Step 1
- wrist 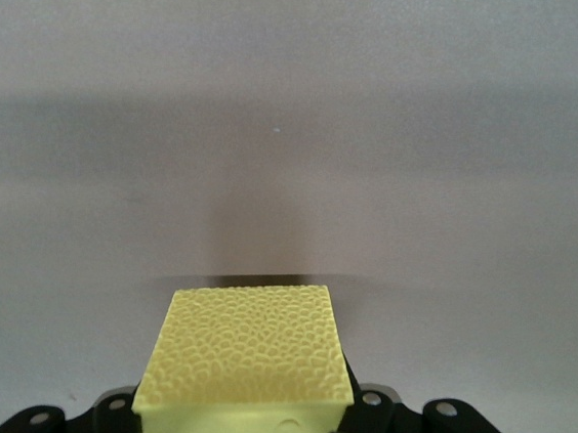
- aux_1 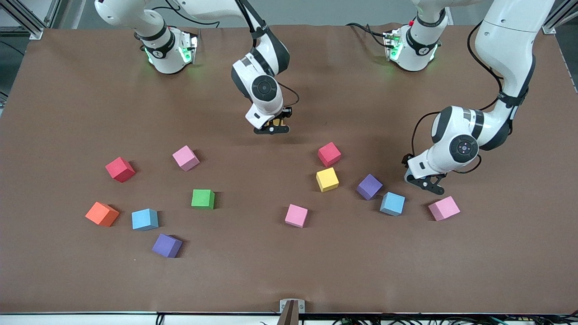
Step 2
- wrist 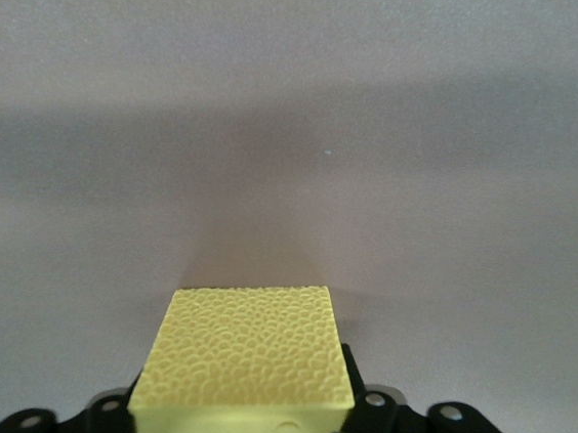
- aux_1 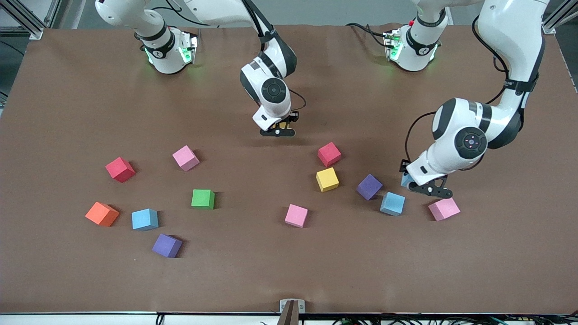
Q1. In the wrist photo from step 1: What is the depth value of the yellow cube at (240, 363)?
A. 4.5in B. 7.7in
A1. A

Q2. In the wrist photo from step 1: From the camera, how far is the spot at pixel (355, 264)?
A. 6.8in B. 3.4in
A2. A

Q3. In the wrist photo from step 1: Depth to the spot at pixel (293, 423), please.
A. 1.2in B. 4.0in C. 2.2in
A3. B

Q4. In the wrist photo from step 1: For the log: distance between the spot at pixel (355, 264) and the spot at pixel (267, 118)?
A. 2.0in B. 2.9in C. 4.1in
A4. B

